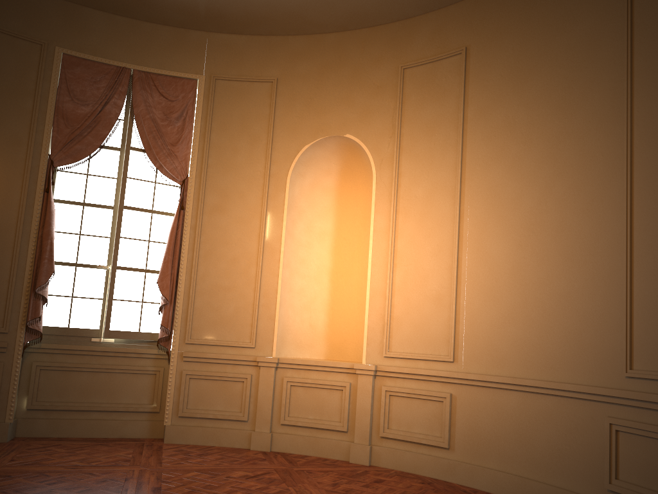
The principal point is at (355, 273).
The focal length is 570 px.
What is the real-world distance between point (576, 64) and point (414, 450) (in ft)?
11.0

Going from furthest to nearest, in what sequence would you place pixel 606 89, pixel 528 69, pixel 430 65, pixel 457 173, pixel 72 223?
pixel 72 223 → pixel 430 65 → pixel 457 173 → pixel 528 69 → pixel 606 89

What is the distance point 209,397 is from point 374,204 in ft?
8.17

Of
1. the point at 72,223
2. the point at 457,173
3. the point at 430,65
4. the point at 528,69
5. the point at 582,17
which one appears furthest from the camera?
the point at 72,223

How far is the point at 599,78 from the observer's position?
4034mm

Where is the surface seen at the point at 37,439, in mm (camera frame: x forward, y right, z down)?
(5316, -2964, 1550)

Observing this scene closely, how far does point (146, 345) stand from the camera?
5.80 meters

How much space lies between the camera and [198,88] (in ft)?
19.6

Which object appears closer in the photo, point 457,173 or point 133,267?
point 457,173

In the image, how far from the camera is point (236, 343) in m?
5.66

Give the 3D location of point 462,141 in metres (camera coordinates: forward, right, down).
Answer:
(5.04, 0.95, -1.16)

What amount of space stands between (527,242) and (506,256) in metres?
0.22

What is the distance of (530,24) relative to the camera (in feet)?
15.3

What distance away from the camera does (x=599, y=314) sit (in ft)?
12.5

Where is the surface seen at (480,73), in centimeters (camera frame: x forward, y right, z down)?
(501, 110, -176)

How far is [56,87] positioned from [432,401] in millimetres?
4651

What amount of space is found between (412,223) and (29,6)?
4233 mm

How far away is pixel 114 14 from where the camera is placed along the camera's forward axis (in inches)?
230

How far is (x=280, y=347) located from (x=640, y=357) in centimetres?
335

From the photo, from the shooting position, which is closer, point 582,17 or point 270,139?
point 582,17

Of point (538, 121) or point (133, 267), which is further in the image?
point (133, 267)

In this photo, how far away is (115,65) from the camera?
19.1ft

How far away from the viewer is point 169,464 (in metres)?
4.64
